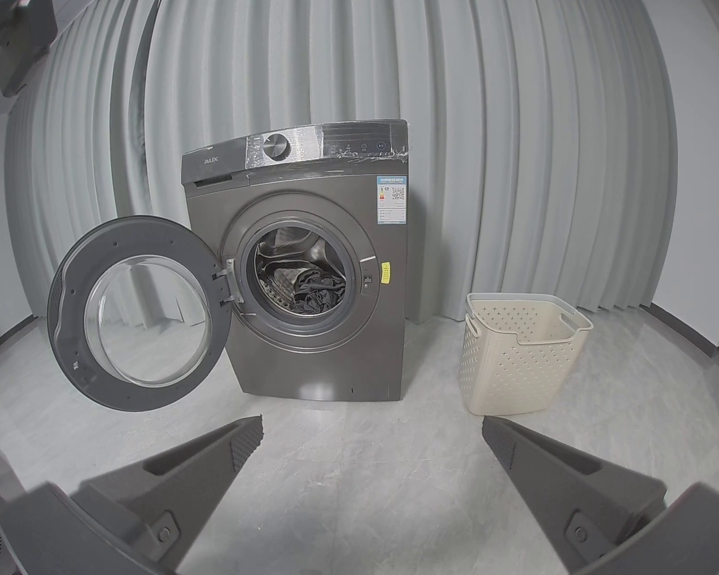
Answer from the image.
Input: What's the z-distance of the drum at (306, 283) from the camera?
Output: That's 77.5cm.
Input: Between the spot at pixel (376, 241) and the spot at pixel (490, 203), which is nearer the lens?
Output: The spot at pixel (376, 241) is closer to the camera.
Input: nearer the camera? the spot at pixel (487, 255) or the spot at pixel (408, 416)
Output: The spot at pixel (408, 416).
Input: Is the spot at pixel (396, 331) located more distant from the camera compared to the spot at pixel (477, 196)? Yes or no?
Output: No.
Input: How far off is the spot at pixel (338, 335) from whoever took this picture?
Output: Close to 67.0cm.
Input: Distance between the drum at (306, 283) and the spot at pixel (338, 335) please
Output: approx 21.7cm
